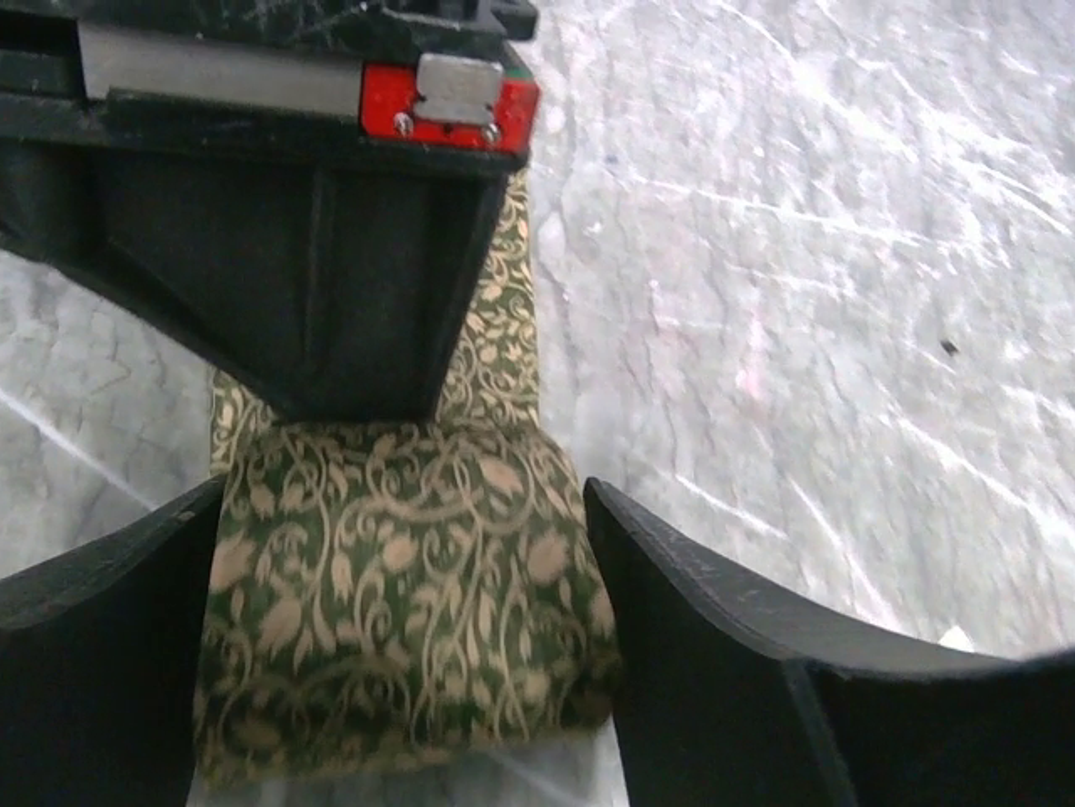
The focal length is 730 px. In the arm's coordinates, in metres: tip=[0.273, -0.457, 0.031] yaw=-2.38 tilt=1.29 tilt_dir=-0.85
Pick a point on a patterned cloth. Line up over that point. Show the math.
Patterned cloth: pixel (409, 617)
Spot straight below the gripper: (407, 510)
Offset right in the picture ≈ -0.004 m
Offset up in the picture ≈ -0.029 m
Picture right, in the arm's axes = (cos(yaw), sin(yaw)) = (cos(-2.38), sin(-2.38)) = (-0.724, -0.690)
Picture up, in the arm's axes = (-sin(yaw), cos(yaw)) = (0.690, -0.724)
Move = offset right × picture right + offset up × picture up = -0.004 × (-0.724, -0.690) + (-0.029) × (0.690, -0.724) = (-0.017, 0.024) m
Goal = tip + move = (0.273, -0.457) + (-0.017, 0.024) = (0.256, -0.433) m
Length of the move = √((-0.017)² + 0.024²) = 0.029 m
Lined up to begin with (within 0.02 m)? 0.029 ≥ 0.02, so no
